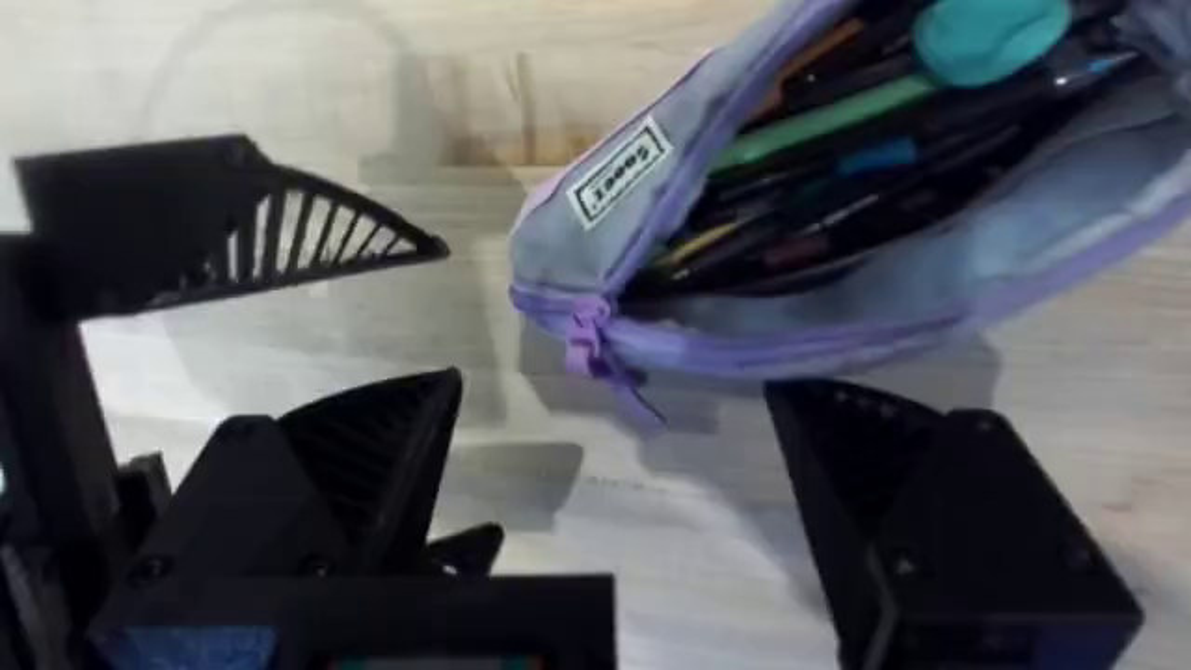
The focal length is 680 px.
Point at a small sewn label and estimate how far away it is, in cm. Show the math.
Position in the image: (605, 185)
Opposite edges: (576, 213), (661, 132)
Apparent size = √((661 - 576)² + (213 - 132)²) = 117 px
Real size ≈ 3.9 cm
Depth = focal length · real size / apparent size = 680 · 3.9 / 117 = 22.7 cm
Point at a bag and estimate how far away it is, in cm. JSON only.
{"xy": [1093, 198], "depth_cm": 17.4}
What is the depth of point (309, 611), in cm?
9.9
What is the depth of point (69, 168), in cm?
16.2
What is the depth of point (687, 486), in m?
0.299
